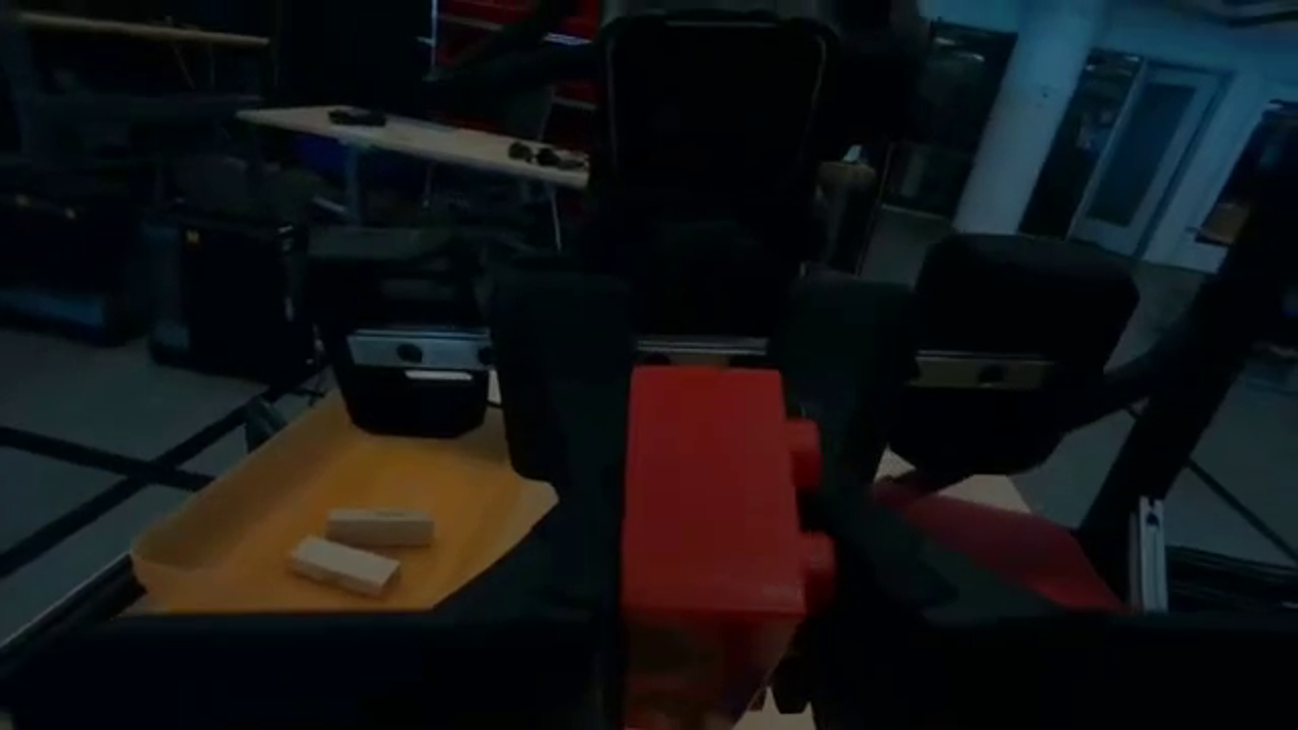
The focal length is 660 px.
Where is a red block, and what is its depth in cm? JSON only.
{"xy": [714, 550], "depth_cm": 7.3}
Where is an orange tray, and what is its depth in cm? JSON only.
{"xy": [209, 556], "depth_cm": 44.3}
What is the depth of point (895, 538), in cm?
7.4
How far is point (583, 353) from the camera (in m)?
0.135
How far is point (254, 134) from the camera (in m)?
2.976
